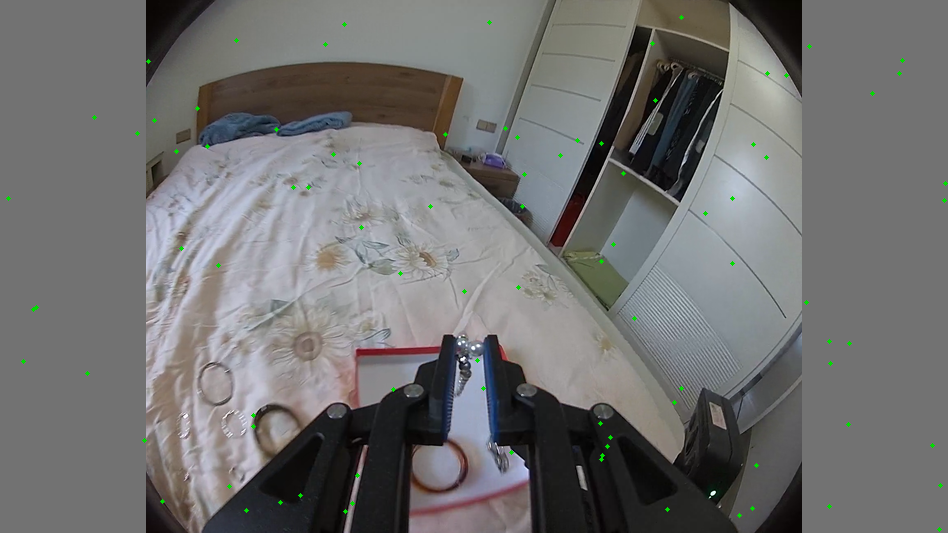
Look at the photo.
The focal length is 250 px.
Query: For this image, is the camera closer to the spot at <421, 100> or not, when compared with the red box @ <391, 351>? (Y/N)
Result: N.
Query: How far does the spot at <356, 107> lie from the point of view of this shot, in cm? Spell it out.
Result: One hundred eighteen centimetres.
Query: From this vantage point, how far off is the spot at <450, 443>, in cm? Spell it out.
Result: Twenty-six centimetres.
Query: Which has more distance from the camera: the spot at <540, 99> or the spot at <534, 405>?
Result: The spot at <540, 99>.
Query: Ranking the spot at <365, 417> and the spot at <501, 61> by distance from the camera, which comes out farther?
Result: The spot at <501, 61>.
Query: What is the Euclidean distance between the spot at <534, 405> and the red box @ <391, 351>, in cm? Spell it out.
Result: Twenty-six centimetres.
